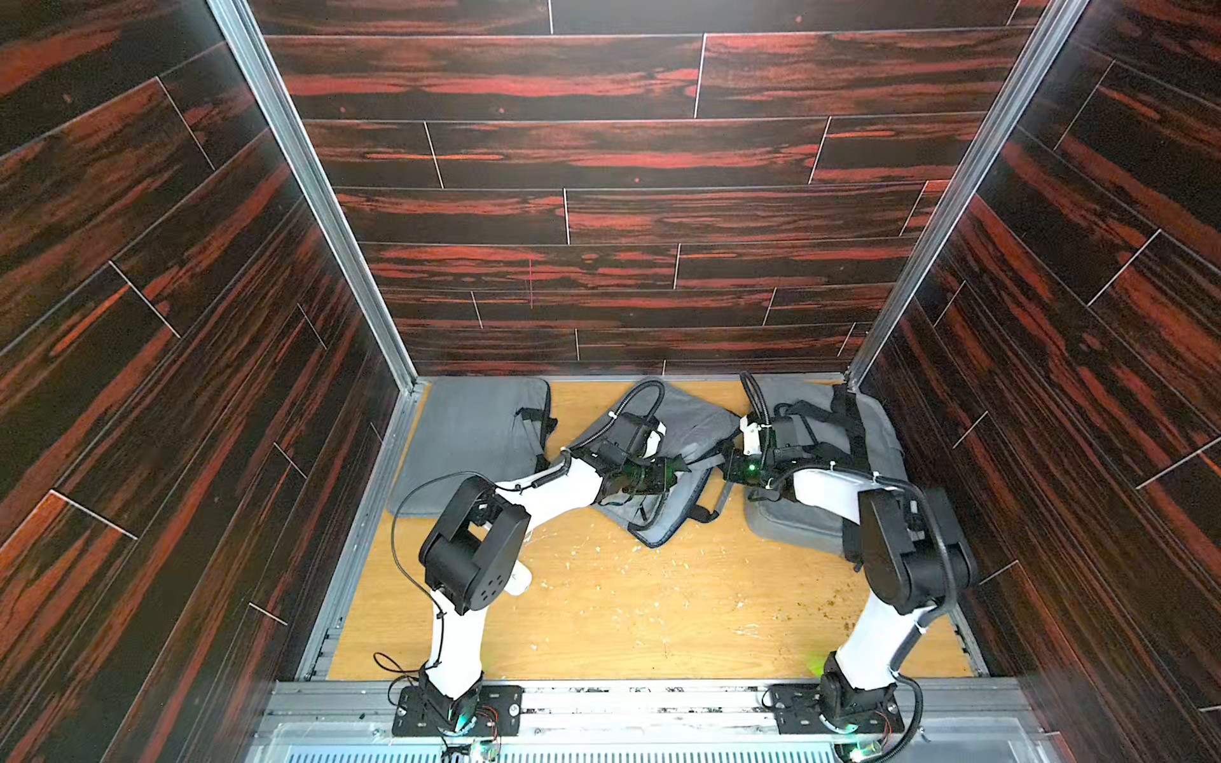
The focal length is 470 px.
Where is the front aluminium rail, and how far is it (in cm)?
(570, 722), 74.9 cm
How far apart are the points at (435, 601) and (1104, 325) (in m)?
0.927
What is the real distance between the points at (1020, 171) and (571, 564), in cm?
102.0
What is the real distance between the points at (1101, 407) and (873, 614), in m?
0.428
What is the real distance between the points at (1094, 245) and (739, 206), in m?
0.513
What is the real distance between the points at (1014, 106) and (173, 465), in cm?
135.0
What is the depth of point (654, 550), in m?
0.912
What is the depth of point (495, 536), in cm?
50.8
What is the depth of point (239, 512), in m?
0.698
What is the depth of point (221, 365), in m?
0.665
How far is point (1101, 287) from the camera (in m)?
0.621
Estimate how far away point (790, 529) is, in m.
0.893
